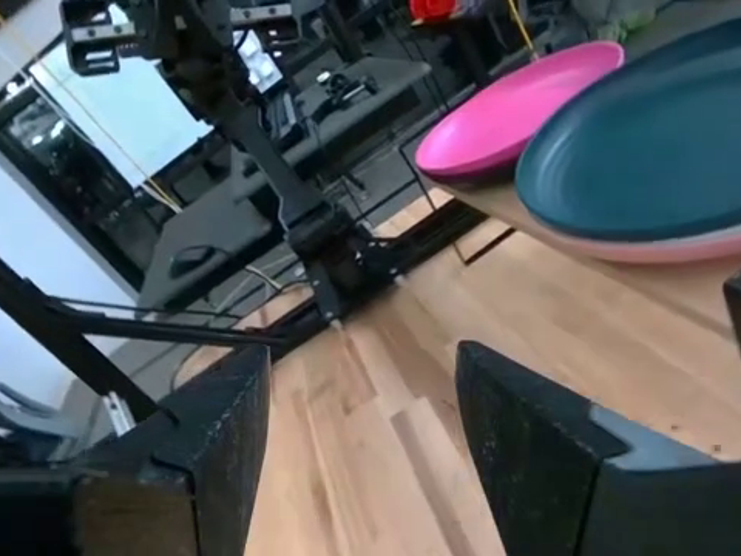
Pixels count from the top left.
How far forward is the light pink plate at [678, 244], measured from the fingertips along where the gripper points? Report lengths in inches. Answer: about 5.6in
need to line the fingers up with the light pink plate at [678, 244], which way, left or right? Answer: right
